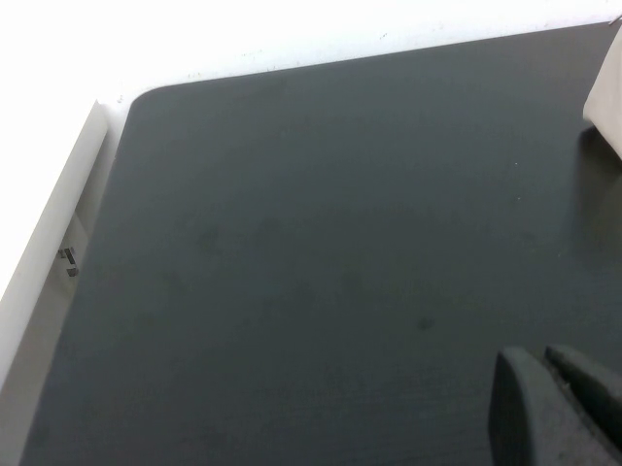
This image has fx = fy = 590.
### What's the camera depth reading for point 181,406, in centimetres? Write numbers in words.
Twenty-nine centimetres

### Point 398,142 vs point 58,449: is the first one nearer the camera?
No

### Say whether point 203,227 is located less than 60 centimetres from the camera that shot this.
Yes

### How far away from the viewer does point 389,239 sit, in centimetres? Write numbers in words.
Thirty-five centimetres

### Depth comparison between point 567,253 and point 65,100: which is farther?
Point 65,100

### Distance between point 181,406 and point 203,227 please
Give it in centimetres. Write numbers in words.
Thirteen centimetres

